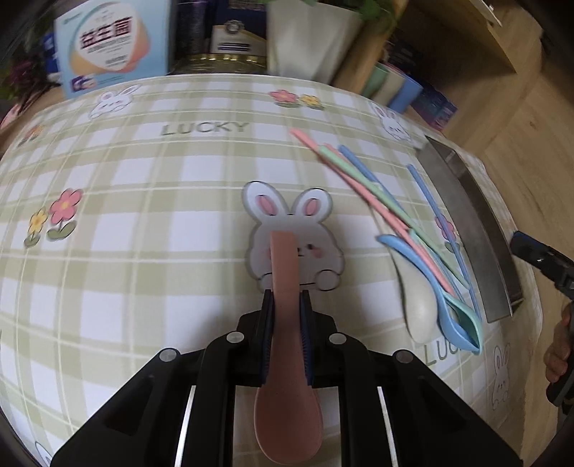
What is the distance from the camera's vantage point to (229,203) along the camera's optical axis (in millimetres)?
159

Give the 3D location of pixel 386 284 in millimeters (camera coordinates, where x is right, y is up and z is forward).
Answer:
(79, -36, 159)

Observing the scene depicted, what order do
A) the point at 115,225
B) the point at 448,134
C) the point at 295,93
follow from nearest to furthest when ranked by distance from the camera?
the point at 115,225 < the point at 295,93 < the point at 448,134

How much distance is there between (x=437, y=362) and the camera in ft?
0.440

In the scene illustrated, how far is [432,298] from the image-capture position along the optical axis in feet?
0.476

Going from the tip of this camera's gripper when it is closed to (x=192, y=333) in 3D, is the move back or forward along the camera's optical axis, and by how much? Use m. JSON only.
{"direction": "back", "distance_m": 0.020}

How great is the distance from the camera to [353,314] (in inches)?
5.53

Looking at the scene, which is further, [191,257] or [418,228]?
[418,228]

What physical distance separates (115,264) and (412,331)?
223 millimetres

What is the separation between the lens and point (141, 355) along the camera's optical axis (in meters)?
0.095

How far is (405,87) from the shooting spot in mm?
372

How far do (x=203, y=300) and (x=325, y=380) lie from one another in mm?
86

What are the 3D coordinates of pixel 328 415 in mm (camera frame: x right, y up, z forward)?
(27, -109, 103)

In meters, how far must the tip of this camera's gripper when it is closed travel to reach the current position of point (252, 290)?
0.021

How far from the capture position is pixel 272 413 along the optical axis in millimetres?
82

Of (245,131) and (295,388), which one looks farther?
(245,131)

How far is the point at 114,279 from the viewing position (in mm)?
110

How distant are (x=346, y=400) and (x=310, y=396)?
0.052m

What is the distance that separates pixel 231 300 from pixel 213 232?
0.158ft

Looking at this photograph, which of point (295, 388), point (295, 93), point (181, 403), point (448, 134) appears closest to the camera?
point (181, 403)

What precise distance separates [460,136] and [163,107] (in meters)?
0.727

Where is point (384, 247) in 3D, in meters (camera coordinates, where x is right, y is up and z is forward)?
(0.085, -0.007, 0.177)

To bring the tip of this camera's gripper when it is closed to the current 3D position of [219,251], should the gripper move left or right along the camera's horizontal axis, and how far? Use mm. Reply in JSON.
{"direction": "left", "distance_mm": 43}

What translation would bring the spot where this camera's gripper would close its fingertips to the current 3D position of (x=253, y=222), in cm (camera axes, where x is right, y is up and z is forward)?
(-2.3, 4.7, 2.6)

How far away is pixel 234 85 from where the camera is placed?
0.850 feet

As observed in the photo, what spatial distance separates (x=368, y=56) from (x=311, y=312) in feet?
1.303

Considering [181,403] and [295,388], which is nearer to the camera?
[181,403]
